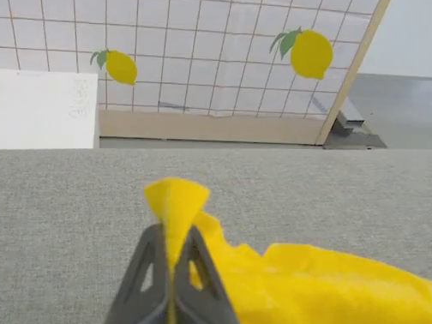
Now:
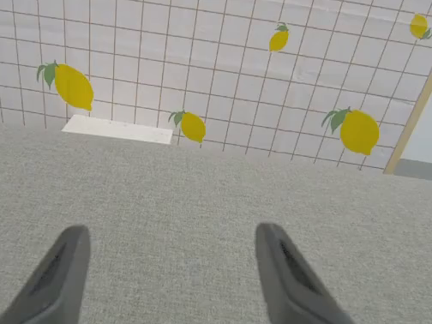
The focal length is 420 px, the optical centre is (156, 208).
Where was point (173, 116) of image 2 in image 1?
[95, 57]
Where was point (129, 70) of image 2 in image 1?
[31, 4]
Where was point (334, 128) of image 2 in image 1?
[284, 53]
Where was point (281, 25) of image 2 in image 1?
out of view
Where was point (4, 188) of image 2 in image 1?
out of view
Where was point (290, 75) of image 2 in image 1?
out of view
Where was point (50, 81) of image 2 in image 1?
out of view
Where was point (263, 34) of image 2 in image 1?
out of view
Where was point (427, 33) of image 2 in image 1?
out of view
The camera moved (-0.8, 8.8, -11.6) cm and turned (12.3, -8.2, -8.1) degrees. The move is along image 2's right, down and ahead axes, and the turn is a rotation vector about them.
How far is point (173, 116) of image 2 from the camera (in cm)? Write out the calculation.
Match in image 1: (95, 57)
Lens distortion: small
Corrected for the turn = (95, 57) rotated by (-12.3, 8.2, 8.1) degrees = (172, 151)
Parallax in y = 151 - 116 = 35 px
Pixels from centre = 151 - 208 = -57 px
Depth = (focal length * move down - pixels from centre * move ahead) / parallax = (420 * 8.8 - (-57) * (-11.6)) / 35 = (3696 - 661.2) / 35 = 3034.8 / 35 = 86.7 cm
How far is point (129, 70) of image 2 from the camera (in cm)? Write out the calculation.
Match in image 1: (31, 4)
Lens distortion: small
Corrected for the turn = (31, 4) rotated by (-12.3, 8.2, 8.1) degrees = (122, 100)
Parallax in y = 100 - 70 = 30 px
Pixels from centre = 100 - 208 = -108 px
Depth = (focal length * move down - pixels from centre * move ahead) / parallax = (420 * 8.8 - (-108) * (-11.6)) / 30 = (3696 - 1252.8) / 30 = 2443.2 / 30 = 81.4 cm
